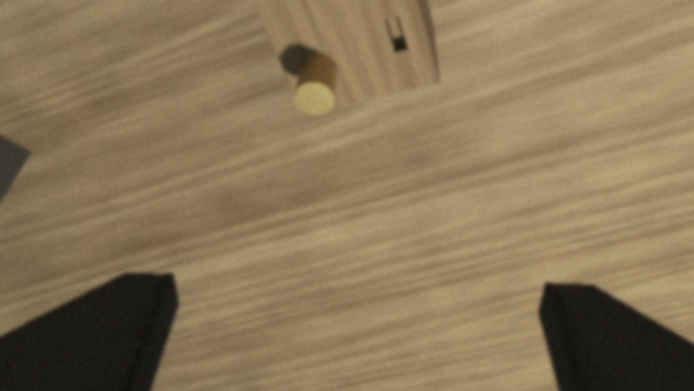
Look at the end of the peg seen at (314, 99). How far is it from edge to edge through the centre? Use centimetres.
1.6 cm
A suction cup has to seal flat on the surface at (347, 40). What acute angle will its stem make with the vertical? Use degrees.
0 degrees
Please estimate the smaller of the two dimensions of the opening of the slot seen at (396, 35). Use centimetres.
0.6 cm
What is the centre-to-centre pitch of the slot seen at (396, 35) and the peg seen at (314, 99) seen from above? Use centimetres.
3.7 cm
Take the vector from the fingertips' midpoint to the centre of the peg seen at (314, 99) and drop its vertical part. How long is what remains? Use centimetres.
5.7 cm
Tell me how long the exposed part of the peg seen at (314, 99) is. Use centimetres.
2.2 cm
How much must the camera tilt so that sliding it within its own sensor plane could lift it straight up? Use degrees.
47 degrees
